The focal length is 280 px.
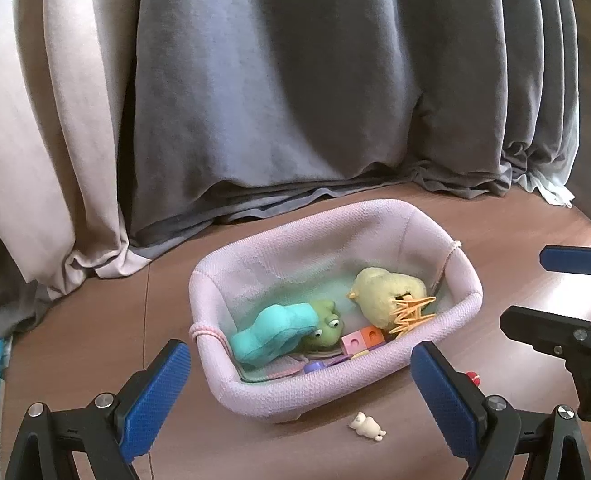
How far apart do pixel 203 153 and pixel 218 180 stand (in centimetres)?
5.1

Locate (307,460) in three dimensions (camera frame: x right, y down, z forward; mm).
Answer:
(10, 197, 193)

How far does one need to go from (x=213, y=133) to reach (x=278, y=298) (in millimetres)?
217

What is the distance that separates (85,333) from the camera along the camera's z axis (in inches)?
12.63

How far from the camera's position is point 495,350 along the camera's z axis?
242mm

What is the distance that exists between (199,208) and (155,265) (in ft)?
0.388

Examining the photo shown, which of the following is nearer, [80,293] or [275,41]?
[275,41]

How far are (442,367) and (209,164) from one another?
13.76 inches

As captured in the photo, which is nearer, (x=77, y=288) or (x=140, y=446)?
(x=140, y=446)

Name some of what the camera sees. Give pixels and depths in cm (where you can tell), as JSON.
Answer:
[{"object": "orange clip", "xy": [412, 310], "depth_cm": 20.9}, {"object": "pink fabric basket", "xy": [458, 315], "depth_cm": 17.9}, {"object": "red ball", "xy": [473, 377]}, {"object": "teal toy", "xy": [271, 334], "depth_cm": 19.4}, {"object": "yellow plush", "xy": [385, 295], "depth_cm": 22.3}, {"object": "green frog", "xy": [323, 324], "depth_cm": 24.2}]

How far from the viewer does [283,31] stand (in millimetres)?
313

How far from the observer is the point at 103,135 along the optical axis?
0.269m

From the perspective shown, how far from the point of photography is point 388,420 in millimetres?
213

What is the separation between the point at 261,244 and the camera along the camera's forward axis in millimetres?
248

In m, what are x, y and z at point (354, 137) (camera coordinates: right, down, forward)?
(0.095, -0.167, 0.425)

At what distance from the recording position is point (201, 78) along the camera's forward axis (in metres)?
0.267

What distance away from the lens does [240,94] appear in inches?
13.19

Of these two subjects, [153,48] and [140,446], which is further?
[153,48]
